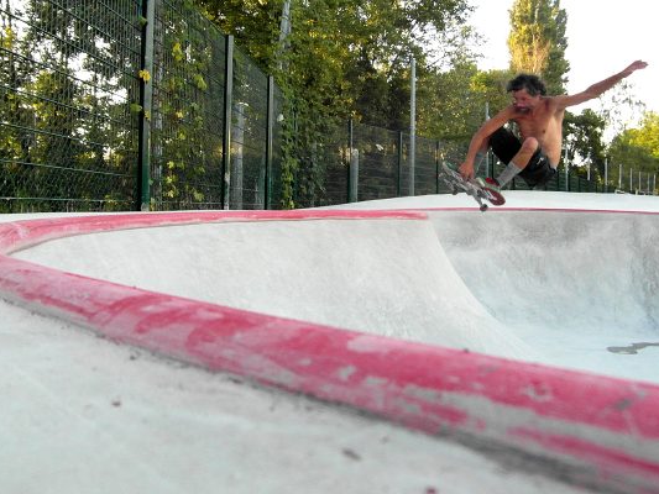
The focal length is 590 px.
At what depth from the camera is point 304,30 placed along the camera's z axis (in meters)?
13.5

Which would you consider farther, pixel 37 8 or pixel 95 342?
pixel 37 8

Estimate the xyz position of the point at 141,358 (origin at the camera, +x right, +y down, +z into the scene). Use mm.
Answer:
(-315, 187, 991)

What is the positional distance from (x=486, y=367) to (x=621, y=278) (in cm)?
611

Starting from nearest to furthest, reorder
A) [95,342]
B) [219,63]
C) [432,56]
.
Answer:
[95,342] < [219,63] < [432,56]

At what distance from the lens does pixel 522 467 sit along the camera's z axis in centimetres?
60

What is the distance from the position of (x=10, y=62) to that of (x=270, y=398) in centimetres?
415

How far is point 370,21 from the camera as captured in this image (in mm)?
25272

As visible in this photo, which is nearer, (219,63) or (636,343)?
(636,343)

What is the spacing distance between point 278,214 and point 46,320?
8.71 feet

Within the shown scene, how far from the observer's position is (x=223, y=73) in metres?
7.64

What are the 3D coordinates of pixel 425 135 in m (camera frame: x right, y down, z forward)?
(4.99, -5.80, 30.83)

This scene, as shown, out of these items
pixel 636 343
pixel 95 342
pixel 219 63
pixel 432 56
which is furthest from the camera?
pixel 432 56

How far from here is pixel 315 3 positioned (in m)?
14.4

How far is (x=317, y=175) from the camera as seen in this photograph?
12.7 meters

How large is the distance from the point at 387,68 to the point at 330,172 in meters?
15.3

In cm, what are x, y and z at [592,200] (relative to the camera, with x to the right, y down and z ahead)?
(610, -107, 1382)

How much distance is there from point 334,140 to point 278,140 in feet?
10.7

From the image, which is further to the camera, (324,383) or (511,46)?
(511,46)

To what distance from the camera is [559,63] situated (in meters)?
43.0

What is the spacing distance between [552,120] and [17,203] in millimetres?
4344

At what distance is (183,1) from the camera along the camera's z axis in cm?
658

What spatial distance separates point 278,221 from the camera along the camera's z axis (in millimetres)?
3698
